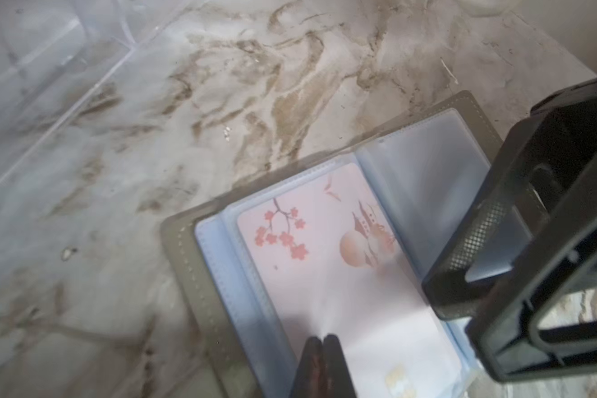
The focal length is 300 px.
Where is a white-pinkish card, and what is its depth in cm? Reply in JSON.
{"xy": [331, 262], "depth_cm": 11.1}
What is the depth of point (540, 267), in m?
0.074
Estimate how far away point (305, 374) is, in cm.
7.7
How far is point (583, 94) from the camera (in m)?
0.106
